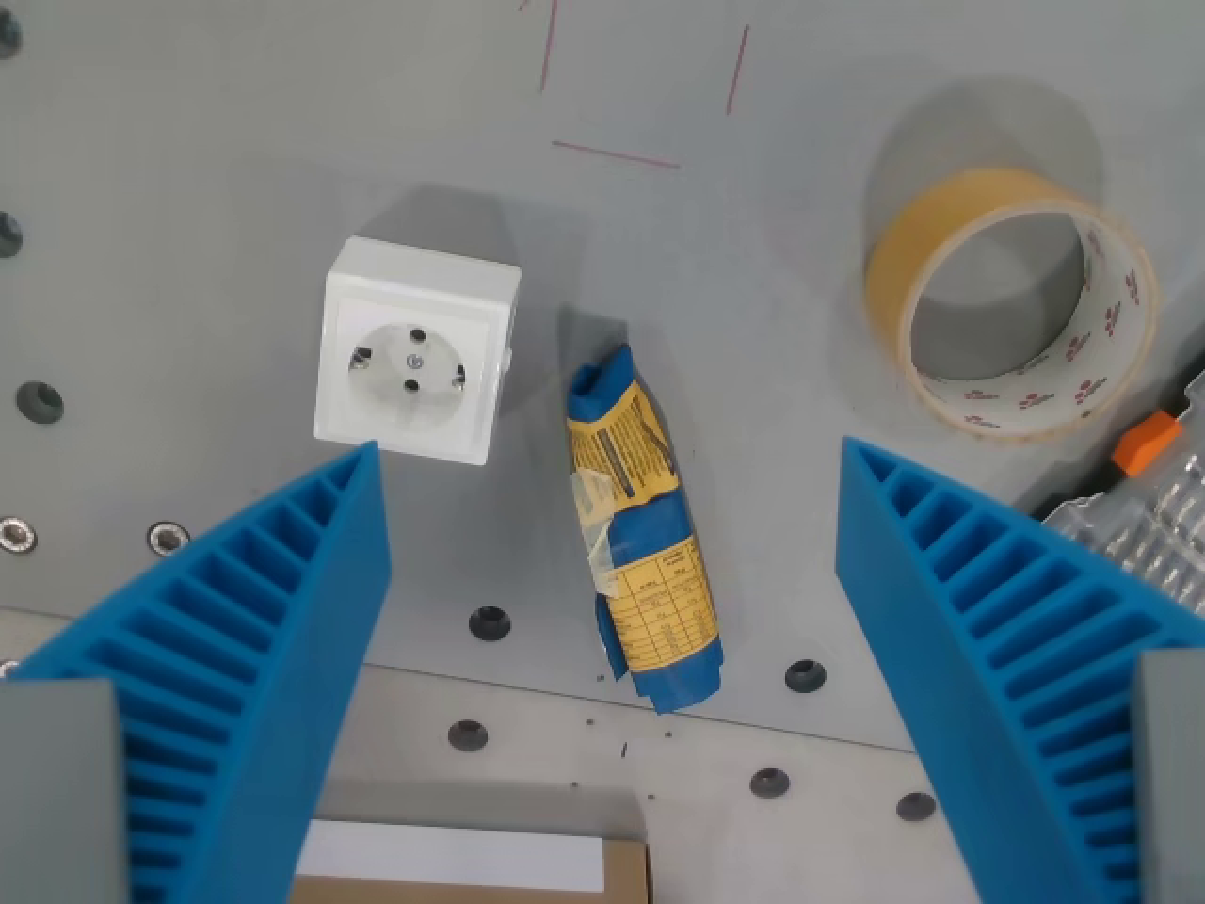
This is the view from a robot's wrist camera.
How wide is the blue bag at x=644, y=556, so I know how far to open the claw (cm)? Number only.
4.2
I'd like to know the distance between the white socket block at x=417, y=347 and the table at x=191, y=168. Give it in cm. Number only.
10.1
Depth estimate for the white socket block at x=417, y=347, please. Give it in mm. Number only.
398
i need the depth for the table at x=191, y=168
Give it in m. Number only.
0.401
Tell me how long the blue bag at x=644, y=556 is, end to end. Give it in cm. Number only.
15.0
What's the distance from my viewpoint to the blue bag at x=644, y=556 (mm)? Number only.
443
